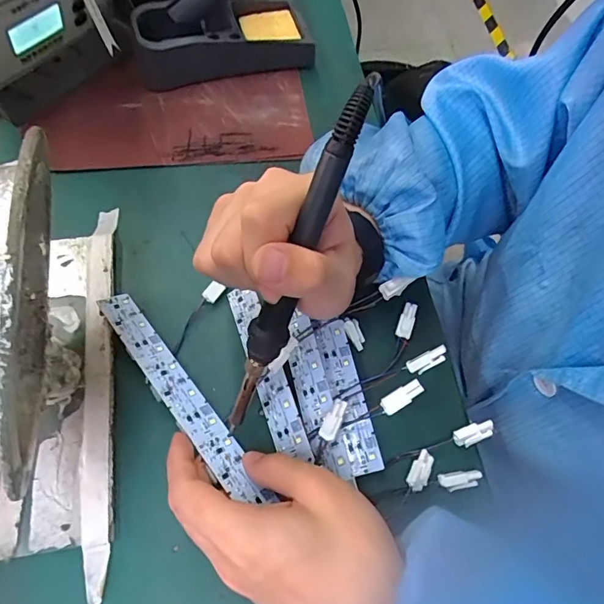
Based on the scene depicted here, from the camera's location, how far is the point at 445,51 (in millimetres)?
1710

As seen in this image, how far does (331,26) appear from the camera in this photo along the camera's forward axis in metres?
0.491

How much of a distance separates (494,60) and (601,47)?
0.098m

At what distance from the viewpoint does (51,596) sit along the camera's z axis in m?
0.263

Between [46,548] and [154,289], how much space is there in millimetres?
180

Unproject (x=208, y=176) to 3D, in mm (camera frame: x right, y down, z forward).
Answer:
(-83, -111, 412)

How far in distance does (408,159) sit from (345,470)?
194 mm

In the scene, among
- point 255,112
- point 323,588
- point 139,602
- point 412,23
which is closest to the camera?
point 323,588

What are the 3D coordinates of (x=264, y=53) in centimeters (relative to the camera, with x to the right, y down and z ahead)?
(-3.6, -23.7, 44.4)

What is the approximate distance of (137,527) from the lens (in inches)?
11.08

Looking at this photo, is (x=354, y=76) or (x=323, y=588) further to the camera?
(x=354, y=76)

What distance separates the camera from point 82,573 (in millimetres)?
270

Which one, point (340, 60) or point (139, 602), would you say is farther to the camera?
point (340, 60)

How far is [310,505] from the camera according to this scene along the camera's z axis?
0.770 feet

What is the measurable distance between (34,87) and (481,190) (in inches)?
16.82

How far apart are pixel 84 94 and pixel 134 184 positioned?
112mm

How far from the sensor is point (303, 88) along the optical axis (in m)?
0.461

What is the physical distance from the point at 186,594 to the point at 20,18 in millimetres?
454

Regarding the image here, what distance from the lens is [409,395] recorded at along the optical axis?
284 mm

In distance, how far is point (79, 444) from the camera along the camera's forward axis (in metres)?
0.299

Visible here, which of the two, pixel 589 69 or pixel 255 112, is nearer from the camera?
pixel 589 69

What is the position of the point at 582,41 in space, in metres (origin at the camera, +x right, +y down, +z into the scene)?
(0.192, -0.178, 0.319)

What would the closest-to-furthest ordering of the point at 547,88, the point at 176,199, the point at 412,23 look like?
the point at 547,88, the point at 176,199, the point at 412,23
